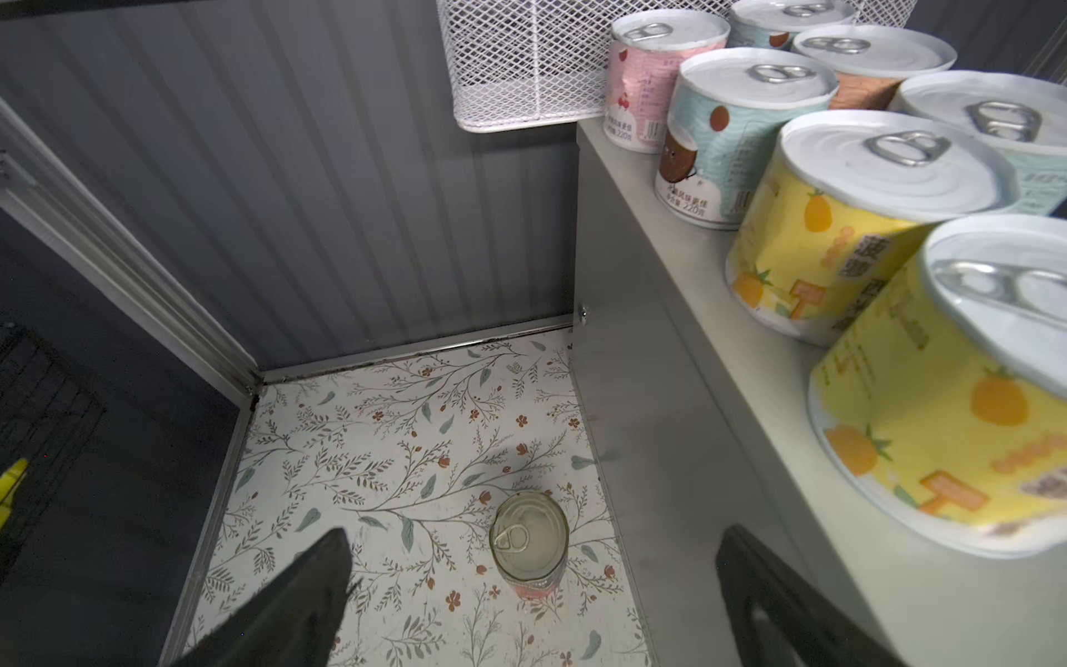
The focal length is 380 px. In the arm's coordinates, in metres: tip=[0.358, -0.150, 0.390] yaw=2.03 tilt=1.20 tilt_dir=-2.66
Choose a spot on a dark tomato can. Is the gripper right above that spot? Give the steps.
Dark tomato can: pixel (528, 539)
Spot straight below the gripper: (554, 657)
Offset right in the picture ≈ -0.018 m
Offset up in the picture ≈ 0.075 m
Picture right, in the arm's axes = (cos(yaw), sin(yaw)) = (cos(2.03), sin(2.03)) = (-0.443, 0.896)
Picture up, in the arm's axes = (-sin(yaw), cos(yaw)) = (-0.896, -0.443)
Move = offset right · picture right + offset up · picture up = -0.018 · (-0.443, 0.896) + 0.075 · (-0.896, -0.443) = (-0.059, -0.049) m
New position = tip + move = (0.358, -0.150) + (-0.059, -0.049) = (0.299, -0.199) m
Length of the move = √((-0.059)² + (-0.049)²) = 0.077 m
Lined up (within 0.02 m)? 0.077 ≥ 0.02, so no
